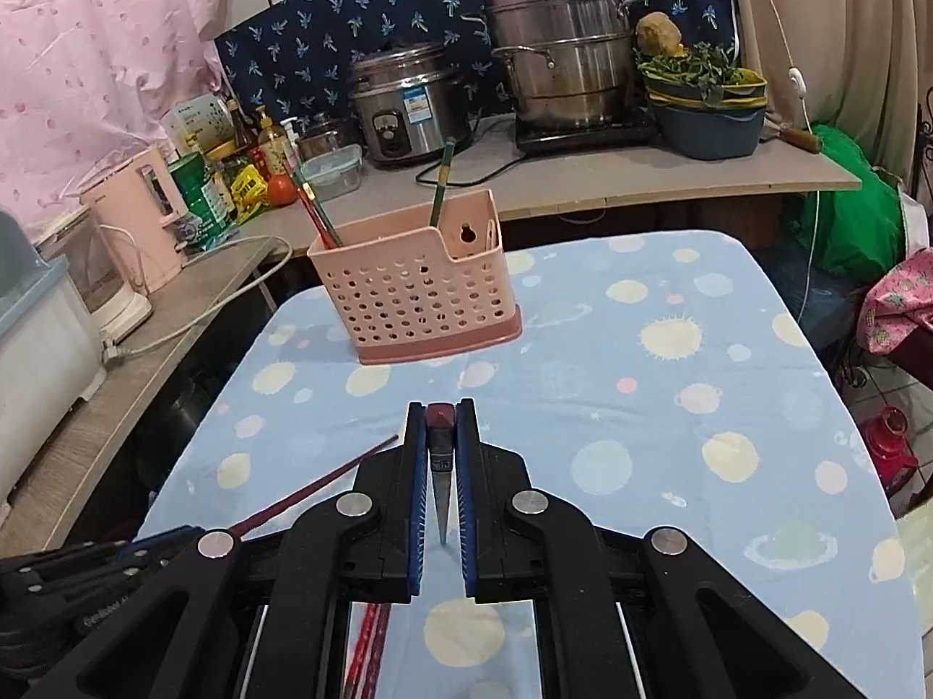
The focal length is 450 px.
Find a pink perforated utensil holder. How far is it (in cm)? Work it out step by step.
Position in the image: (419, 284)
Edges: (335, 306), (505, 261)
Size in the image = √((505 − 335)² + (306 − 261)²) = 176 px
Actual size ≈ 18.2 cm
Depth = focal length × actual size ÷ size in the image = 450 × 18.2 ÷ 176 = 46.5 cm
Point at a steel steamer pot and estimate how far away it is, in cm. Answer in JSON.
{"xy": [560, 46], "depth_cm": 67.2}
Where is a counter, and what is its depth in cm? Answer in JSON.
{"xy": [585, 169], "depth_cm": 72.9}
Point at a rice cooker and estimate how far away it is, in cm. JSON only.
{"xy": [408, 104], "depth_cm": 86.9}
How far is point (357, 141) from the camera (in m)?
1.135
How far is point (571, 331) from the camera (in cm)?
44.8
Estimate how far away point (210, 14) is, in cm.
99.2
